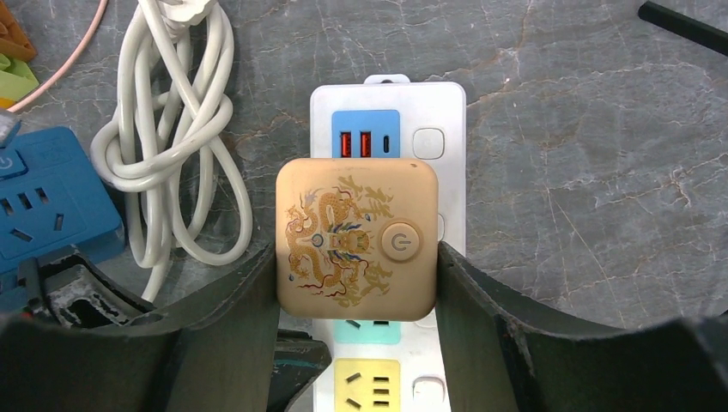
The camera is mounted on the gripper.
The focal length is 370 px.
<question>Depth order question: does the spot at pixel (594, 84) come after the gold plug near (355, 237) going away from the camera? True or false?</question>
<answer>True.</answer>
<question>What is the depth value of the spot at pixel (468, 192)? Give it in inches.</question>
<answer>8.4 inches or so.</answer>
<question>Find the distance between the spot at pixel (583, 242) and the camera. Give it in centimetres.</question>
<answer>Looks like 20.8 centimetres.</answer>
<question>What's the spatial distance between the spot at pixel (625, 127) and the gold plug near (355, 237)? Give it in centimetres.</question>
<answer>17.8 centimetres</answer>
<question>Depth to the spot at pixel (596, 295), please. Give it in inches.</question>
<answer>8.2 inches, roughly.</answer>
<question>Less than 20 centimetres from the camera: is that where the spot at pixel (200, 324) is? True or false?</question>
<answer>True.</answer>
